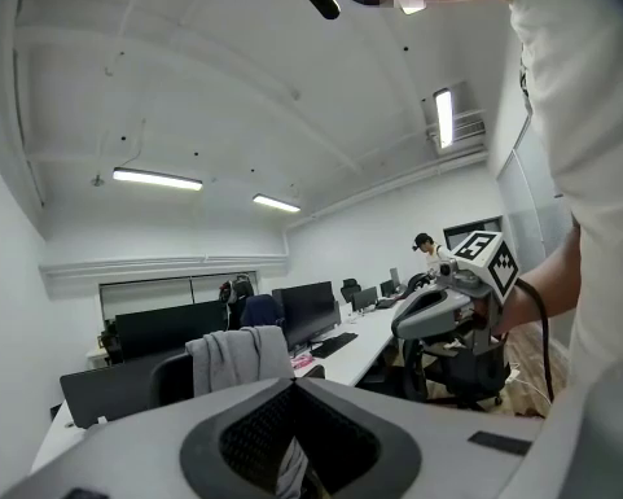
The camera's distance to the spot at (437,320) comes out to 202 mm.
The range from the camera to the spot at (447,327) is 197 mm.
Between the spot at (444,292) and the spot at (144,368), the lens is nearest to the spot at (444,292).
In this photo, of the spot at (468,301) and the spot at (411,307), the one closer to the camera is the spot at (468,301).
